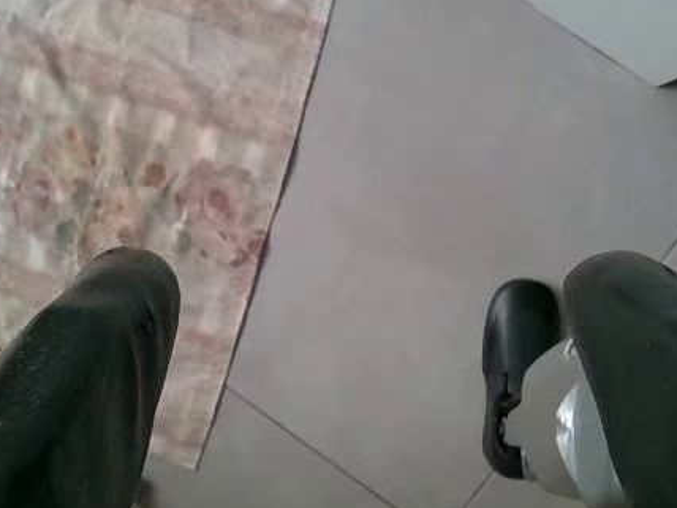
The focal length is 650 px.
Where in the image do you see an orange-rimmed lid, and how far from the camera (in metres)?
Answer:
no orange-rimmed lid in this image
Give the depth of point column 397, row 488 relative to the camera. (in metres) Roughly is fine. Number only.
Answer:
0.67
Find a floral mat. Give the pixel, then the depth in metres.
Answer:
column 127, row 92, 0.65 metres
